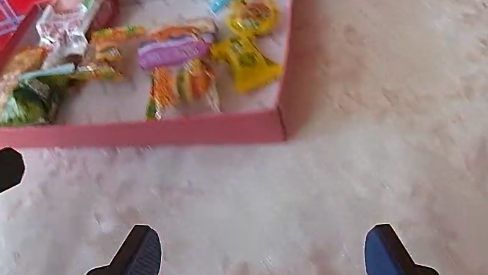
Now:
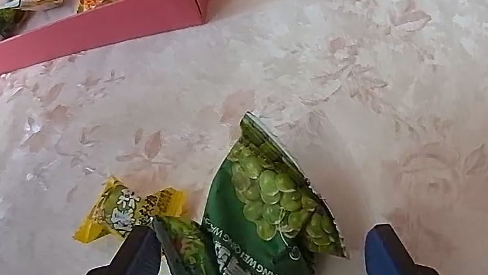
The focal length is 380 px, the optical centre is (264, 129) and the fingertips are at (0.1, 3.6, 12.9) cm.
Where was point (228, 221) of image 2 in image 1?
out of view
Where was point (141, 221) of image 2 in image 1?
out of view
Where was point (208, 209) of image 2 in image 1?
out of view
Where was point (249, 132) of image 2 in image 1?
out of view
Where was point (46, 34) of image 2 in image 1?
[115, 130]
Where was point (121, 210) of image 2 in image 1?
out of view
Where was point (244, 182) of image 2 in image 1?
out of view
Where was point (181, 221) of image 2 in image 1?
out of view
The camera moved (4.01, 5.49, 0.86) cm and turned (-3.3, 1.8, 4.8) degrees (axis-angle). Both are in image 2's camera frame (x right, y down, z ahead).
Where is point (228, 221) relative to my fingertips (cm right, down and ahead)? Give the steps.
Same point in image 1: out of view, so can't triangulate
Depth ≈ 11.3 cm
Right of the camera = (x - centre x) * depth / focal length = (228 - 264) * 11.3 / 380 = -1.1 cm
Down from the camera = (y - centre y) * depth / focal length = (221 - 129) * 11.3 / 380 = 2.7 cm
Offset = (right, down, depth) - fingertips = (-1.1, 2.7, 11.3) - (0.1, 3.6, 12.9) = (-1.2, -0.9, -1.6) cm
Would the fingertips close on that exact spot? maybe
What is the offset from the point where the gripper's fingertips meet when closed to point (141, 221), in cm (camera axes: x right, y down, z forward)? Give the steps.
Same point in image 1: out of view, so can't triangulate
Depth ≈ 13.1 cm
Right of the camera ≈ -4.5 cm
Down from the camera ≈ 3.3 cm
Offset = (right, down, depth) - fingertips = (-4.5, 3.3, 13.1) - (0.1, 3.6, 12.9) = (-4.6, -0.3, 0.2) cm
Would the fingertips close on that exact spot? maybe
